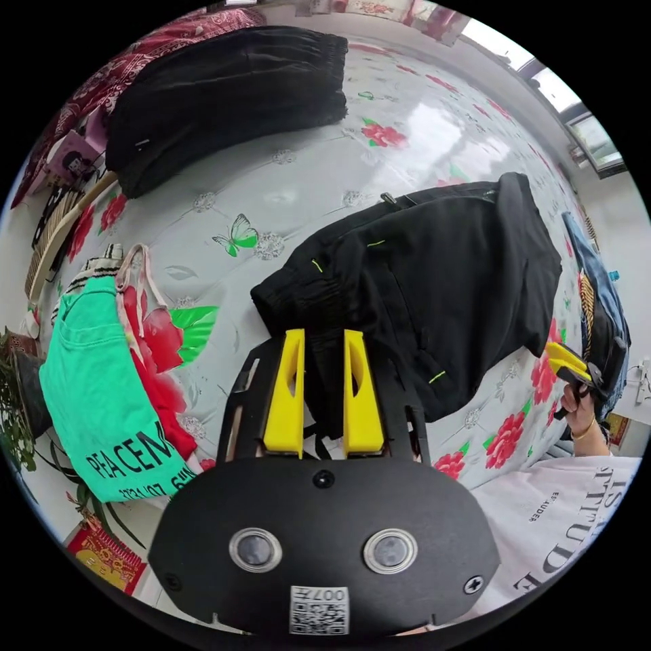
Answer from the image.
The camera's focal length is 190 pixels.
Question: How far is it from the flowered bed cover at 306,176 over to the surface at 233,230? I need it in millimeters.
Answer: 100 mm

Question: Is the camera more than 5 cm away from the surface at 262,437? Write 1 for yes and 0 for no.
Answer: 1

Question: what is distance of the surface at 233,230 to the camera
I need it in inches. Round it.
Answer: 6 in

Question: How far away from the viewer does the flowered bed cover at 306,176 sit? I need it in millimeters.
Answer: 171 mm

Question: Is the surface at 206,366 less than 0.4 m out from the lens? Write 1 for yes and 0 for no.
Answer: 1

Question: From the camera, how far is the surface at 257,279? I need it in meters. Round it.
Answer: 0.17 m

